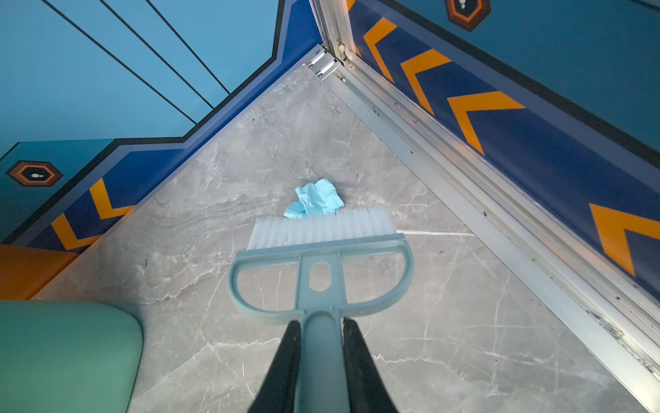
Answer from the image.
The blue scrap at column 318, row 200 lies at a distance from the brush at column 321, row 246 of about 15cm.
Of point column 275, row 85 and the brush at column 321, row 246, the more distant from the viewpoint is point column 275, row 85.
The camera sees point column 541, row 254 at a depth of 22cm.
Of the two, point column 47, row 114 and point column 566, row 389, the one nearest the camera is point column 566, row 389.
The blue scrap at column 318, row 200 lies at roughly 28cm from the camera.
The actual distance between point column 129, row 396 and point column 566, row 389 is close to 45cm.
